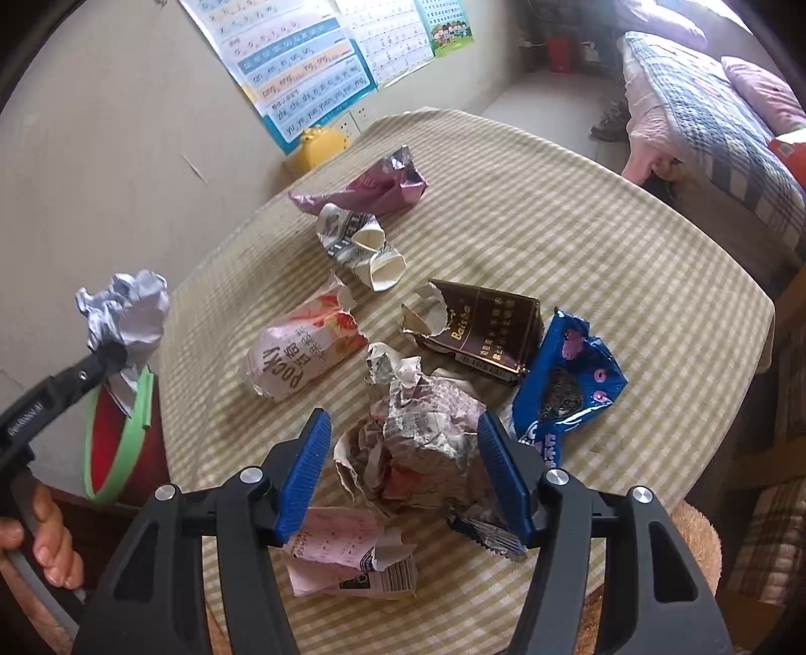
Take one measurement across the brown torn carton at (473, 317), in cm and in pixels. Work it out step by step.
Physical size: about 4.6 cm
Edge pixels: (456, 359), (486, 288)
Apparent size = sqrt((486 - 456)^2 + (359 - 288)^2) = 77 px
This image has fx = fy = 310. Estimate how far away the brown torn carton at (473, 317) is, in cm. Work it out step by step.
Depth = focal length * physical size / apparent size = 310 * 4.6 / 77 = 18.5 cm
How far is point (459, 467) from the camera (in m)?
0.113
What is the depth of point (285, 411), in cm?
21.4
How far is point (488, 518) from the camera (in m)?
0.114
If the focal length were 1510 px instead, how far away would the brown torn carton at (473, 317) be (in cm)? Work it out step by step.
Depth = focal length * physical size / apparent size = 1510 * 4.6 / 77 = 90.2 cm
